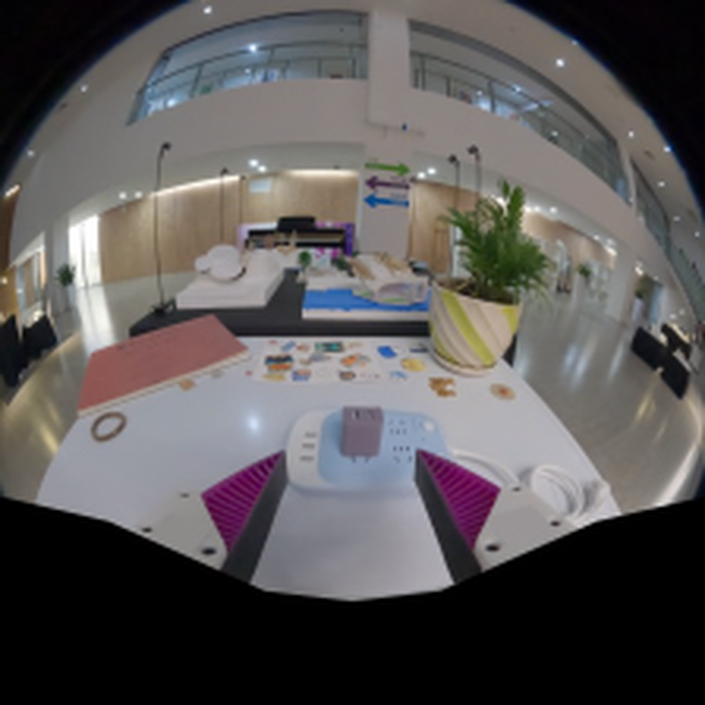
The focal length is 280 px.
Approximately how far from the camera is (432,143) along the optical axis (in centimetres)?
275.1

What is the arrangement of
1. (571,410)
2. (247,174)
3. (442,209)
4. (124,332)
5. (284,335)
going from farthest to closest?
(442,209), (247,174), (124,332), (571,410), (284,335)

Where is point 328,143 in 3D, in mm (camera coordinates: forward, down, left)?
(2811, -2714, 312)

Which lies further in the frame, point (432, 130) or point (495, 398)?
point (432, 130)

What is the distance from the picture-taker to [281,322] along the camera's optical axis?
2.363 ft

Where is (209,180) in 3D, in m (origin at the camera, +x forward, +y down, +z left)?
(4.226, -3.487, 2.937)

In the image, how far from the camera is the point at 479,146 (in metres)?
2.74

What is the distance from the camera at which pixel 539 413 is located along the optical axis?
1.255ft

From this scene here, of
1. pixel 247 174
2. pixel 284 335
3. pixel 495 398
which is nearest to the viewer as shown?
pixel 495 398

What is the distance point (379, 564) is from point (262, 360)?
405 mm

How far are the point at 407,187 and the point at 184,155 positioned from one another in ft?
10.44

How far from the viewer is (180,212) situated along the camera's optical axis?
14.479ft

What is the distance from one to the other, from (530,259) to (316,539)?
0.50 metres

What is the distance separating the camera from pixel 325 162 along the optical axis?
3.70 metres

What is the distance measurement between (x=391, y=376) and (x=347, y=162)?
4462mm

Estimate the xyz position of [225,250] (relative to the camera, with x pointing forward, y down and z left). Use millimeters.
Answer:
(896, -376, 475)

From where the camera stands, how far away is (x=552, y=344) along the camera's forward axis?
2.80m

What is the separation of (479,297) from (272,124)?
3.71m

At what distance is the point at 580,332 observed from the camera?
3.40 metres

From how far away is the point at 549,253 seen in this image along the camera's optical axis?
505.2 centimetres

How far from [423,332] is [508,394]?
0.33 m

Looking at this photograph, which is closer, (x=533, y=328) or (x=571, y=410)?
(x=571, y=410)

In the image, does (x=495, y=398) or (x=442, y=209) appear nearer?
(x=495, y=398)
